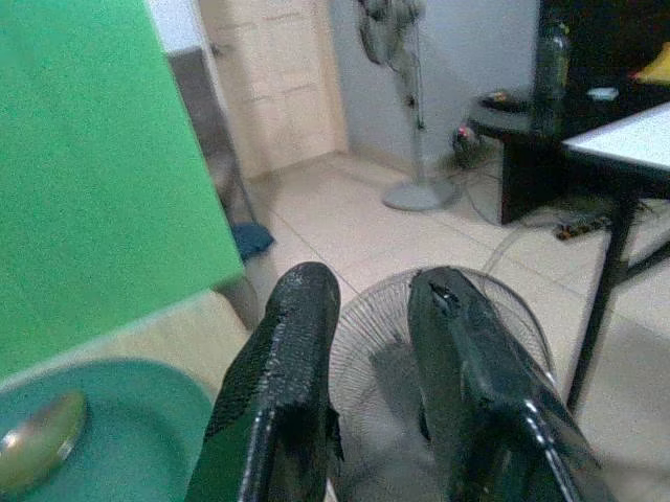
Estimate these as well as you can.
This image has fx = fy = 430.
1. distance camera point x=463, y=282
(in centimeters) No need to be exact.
8 centimeters
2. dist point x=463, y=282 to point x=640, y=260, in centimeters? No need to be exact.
73 centimeters
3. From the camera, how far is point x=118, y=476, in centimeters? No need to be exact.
24 centimeters
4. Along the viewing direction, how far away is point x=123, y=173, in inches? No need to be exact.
13 inches
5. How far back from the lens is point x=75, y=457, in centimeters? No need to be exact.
26 centimeters
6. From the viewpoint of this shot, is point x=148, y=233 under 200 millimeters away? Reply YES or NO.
NO
